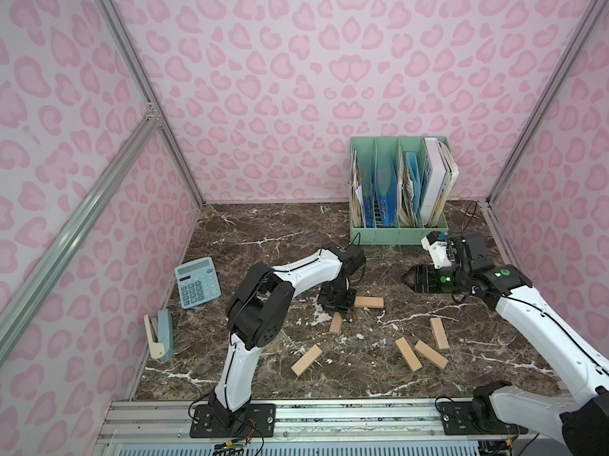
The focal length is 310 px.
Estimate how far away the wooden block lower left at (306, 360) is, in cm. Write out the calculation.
Opposite edges: (293, 372), (318, 347)
Physical span ≈ 9.1 cm
Apparent span = √((318 - 293)² + (372 - 347)²) = 35 px
Depth = focal length × physical span / apparent span = 310 × 9.1 / 35 = 80.6 cm
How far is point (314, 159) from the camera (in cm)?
113.1
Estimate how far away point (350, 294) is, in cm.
85.3
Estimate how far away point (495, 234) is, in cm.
114.8
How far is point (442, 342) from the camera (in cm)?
86.7
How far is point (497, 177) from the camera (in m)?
1.188
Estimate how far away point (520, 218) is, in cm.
111.3
